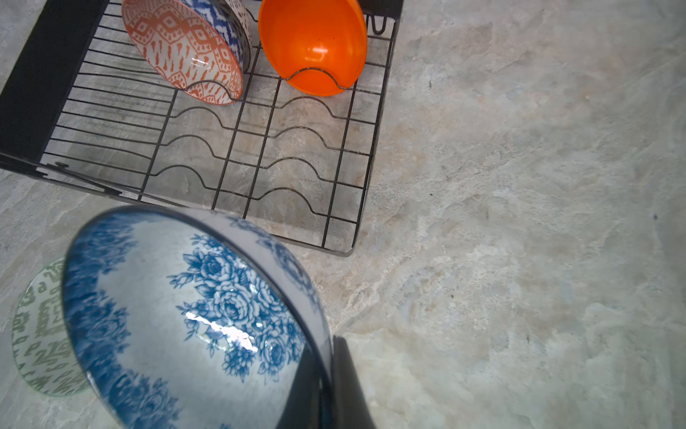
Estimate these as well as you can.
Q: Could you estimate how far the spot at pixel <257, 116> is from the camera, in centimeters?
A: 30.9 cm
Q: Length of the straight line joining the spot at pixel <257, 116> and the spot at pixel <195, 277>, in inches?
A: 9.5 in
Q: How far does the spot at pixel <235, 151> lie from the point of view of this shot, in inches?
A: 12.0 in
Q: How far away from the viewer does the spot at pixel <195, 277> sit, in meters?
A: 0.121 m
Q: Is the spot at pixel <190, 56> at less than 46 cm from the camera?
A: yes
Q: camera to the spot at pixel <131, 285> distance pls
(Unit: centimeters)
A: 11.5 cm
